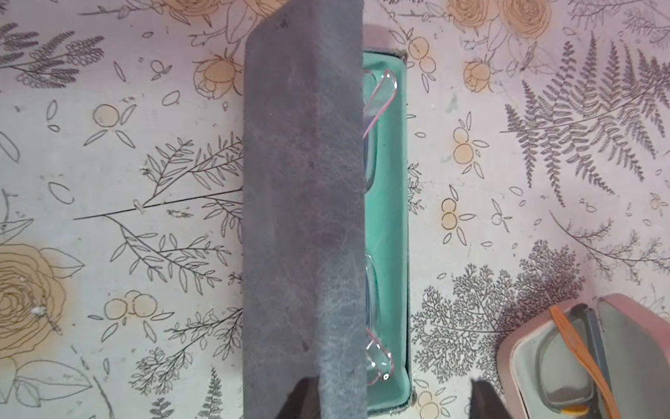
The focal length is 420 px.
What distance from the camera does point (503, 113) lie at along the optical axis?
9.11 inches

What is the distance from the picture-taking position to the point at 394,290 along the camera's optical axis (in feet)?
0.677

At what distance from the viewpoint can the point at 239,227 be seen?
0.661 ft

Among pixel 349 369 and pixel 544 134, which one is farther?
pixel 544 134

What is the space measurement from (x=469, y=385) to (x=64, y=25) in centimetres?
25.4

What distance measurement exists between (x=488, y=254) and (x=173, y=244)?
0.529ft

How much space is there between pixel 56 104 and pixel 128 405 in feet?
0.396

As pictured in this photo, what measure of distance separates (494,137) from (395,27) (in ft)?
0.271

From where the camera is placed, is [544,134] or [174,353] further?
[544,134]

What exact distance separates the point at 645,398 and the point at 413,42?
21.2 cm

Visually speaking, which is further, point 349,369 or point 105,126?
point 105,126

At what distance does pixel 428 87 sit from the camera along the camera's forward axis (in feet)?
0.726

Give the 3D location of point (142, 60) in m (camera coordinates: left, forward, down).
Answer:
(0.082, 0.194, -0.062)

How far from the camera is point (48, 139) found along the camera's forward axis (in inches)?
7.48

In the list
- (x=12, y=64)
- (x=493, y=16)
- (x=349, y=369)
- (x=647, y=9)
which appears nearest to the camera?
(x=349, y=369)

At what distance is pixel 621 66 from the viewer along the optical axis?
24.8 cm

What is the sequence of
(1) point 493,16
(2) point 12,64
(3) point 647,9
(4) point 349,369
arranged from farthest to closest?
(3) point 647,9 → (1) point 493,16 → (2) point 12,64 → (4) point 349,369

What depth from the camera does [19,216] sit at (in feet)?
0.625

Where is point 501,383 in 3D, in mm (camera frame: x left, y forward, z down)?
(-96, 239, 92)

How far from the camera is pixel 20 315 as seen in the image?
0.634 ft

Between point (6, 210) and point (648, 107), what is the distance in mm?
357

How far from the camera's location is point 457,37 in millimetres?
223

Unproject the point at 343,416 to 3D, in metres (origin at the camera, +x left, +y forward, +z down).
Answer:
(-0.003, 0.118, 0.050)
